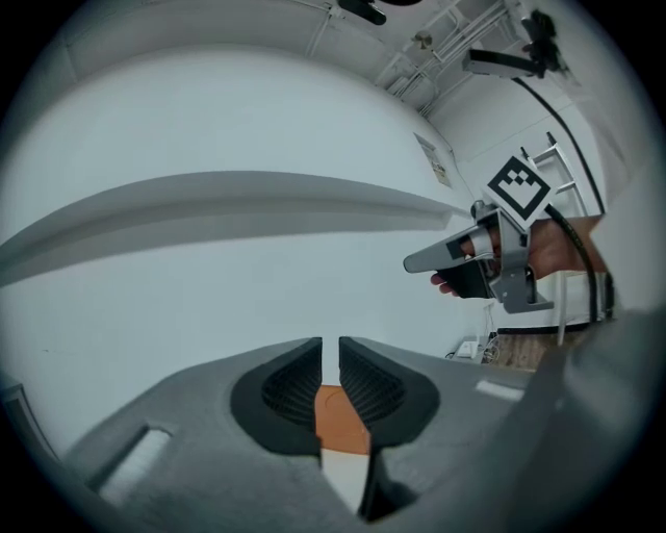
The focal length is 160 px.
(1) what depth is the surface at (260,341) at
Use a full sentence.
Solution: Looking through the camera, the surface at (260,341) is about 0.460 metres away.
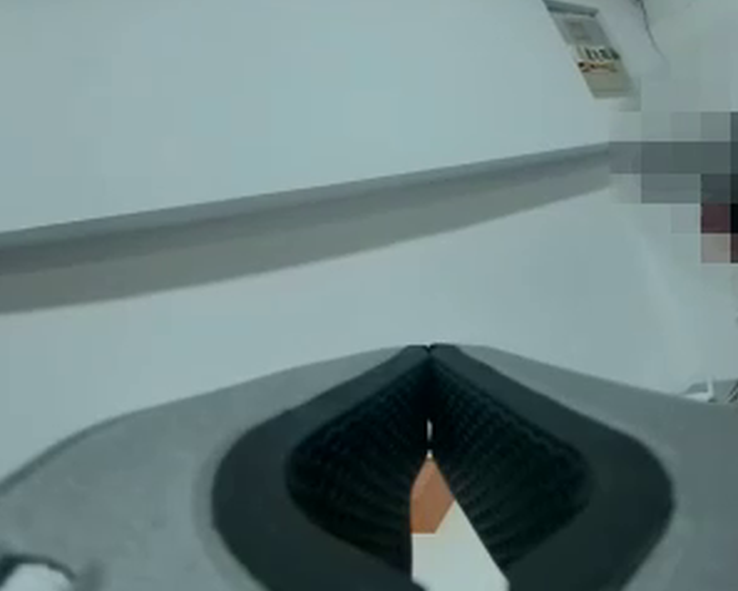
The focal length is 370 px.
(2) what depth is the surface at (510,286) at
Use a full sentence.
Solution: Looking through the camera, the surface at (510,286) is about 1.143 metres away.
